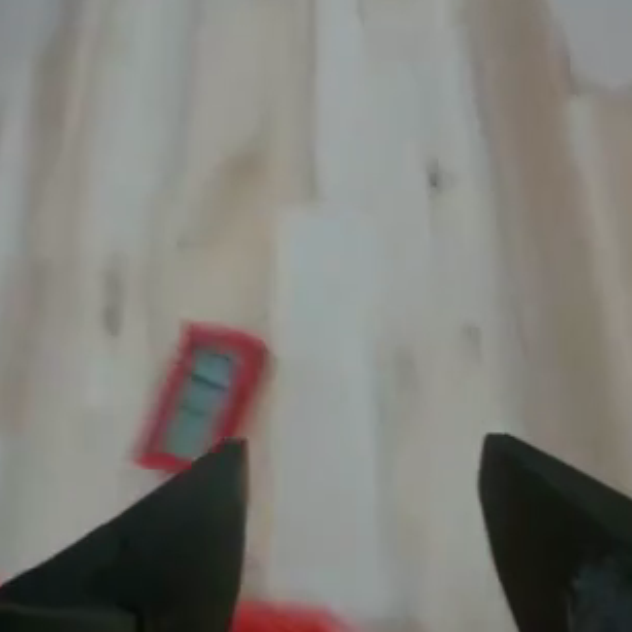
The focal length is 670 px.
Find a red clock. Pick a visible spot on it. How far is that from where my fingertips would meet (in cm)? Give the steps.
Where the fingertips would meet: pixel (373, 469), depth ≈ 11.0 cm
Red clock: pixel (208, 390), depth ≈ 27.2 cm
Ahead = object depth − fingertip depth = 27.2 − 11.0 = 16.2 cm
Right of the fingertips ≈ -5.2 cm
Down from the fingertips ≈ -0.4 cm
Straight-line distance = √(ahead² + right² + down²) = √(16.2² + (-5.2)² + (-0.4)²) = 17.0 cm
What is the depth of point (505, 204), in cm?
27.7
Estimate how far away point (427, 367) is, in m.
0.260
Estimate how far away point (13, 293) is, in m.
0.346
